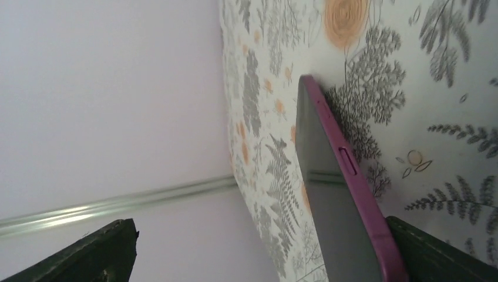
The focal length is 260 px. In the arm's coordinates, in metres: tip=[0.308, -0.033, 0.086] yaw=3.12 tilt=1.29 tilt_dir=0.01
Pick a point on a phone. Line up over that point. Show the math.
Phone: pixel (360, 252)
Where the gripper would land: (346, 211)
Offset right in the image: about 0.016 m
Offset up in the image: about -0.004 m
Image right, in the arm's axes = (cos(yaw), sin(yaw)) = (cos(3.12), sin(3.12)) = (-1.000, 0.022)
Image up, in the arm's axes = (-sin(yaw), cos(yaw)) = (-0.022, -1.000)
Move = offset right * image right + offset up * image up = 0.016 * (-1.000, 0.022) + (-0.004) * (-0.022, -1.000) = (-0.016, 0.004) m
Target = tip + move = (0.308, -0.033) + (-0.016, 0.004) = (0.292, -0.029) m
Length of the move = sqrt((-0.016)^2 + 0.004^2) = 0.016 m
Already lined up (within 0.02 m)? 0.016 < 0.02, so yes
